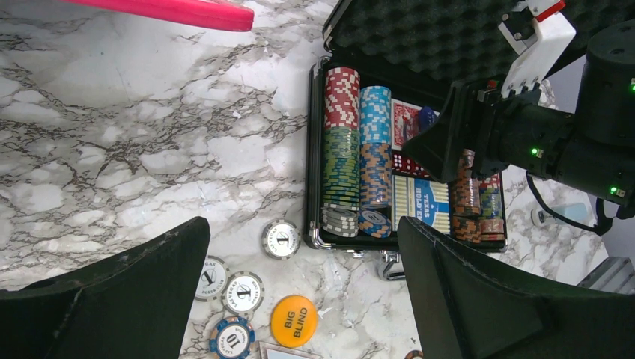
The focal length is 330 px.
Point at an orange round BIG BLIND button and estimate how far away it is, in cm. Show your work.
Position in the image: (294, 317)
Endpoints: (271, 321), (317, 321)
Size in pixels = 317 − 271 = 46 px
Physical size ≈ 4.8 cm
Depth = focal length × physical size ÷ size in pixels = 330 × 4.8 ÷ 46 = 34.4 cm
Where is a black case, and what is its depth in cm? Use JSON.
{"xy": [417, 44], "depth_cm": 36.6}
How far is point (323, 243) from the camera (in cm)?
31.3
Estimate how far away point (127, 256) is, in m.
0.094
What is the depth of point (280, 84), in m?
0.360
